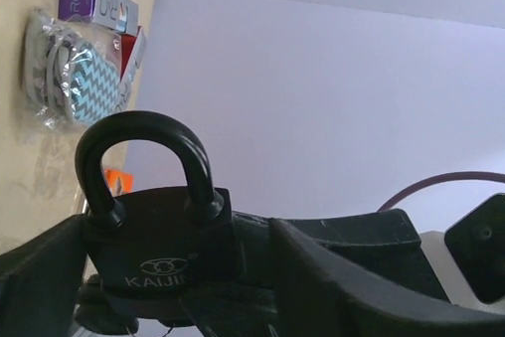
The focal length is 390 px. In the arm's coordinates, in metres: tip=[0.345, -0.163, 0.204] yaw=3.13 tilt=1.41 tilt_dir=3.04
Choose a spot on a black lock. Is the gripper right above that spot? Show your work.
Black lock: pixel (164, 241)
Spot straight below the gripper: (176, 223)
Offset right in the picture ≈ -0.015 m
Offset up in the picture ≈ 0.016 m (measured in the arm's xy plane; from this camera angle, the point appears below the landing spot)
Picture right, in the arm's axes = (cos(yaw), sin(yaw)) = (cos(3.13), sin(3.13)) = (-1.000, 0.012)
Picture up, in the arm's axes = (-sin(yaw), cos(yaw)) = (-0.012, -1.000)
Move = offset right × picture right + offset up × picture up = -0.015 × (-1.000, 0.012) + 0.016 × (-0.012, -1.000) = (0.015, -0.016) m
Target = tip + move = (0.345, -0.163) + (0.015, -0.016) = (0.360, -0.179) m
Length of the move = √(0.015² + (-0.016)²) = 0.022 m
Lined up (within 0.02 m)? 0.022 ≥ 0.02, so no
